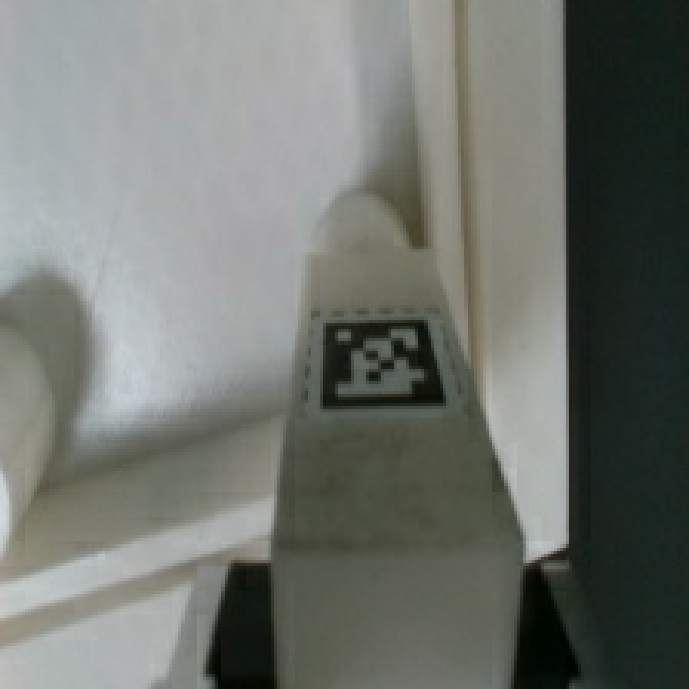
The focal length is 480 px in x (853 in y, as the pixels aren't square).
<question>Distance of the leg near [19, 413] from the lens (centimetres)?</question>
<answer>approx. 13.8 centimetres</answer>
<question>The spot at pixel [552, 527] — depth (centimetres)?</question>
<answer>approx. 13.6 centimetres</answer>
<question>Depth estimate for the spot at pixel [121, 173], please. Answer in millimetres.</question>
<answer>approx. 134 millimetres</answer>
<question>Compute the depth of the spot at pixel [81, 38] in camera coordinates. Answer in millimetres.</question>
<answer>approx. 125 millimetres</answer>
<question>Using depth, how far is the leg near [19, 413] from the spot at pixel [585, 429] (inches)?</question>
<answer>approx. 6.8 inches</answer>
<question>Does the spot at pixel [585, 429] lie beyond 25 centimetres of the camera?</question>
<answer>no</answer>
